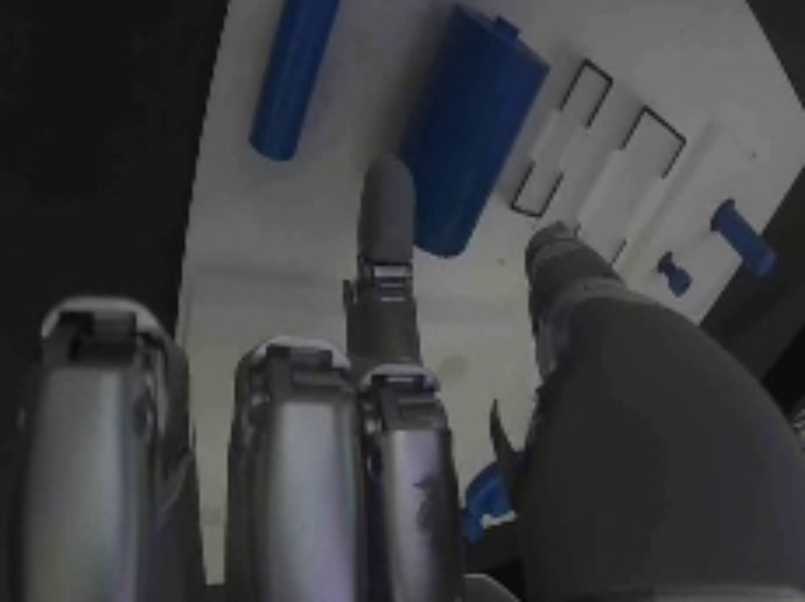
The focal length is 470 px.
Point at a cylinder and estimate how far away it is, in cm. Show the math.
Pixel: (467, 124)
Endpoints: (414, 116), (508, 153)
Apparent size = sqrt((508 - 414)^2 + (153 - 116)^2) = 101 px
Real size ≈ 3.0 cm
Distance = focal length * real size / apparent size = 470 * 3.0 / 101 = 14.0 cm
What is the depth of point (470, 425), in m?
0.284
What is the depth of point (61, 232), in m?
0.119
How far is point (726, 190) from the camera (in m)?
0.262
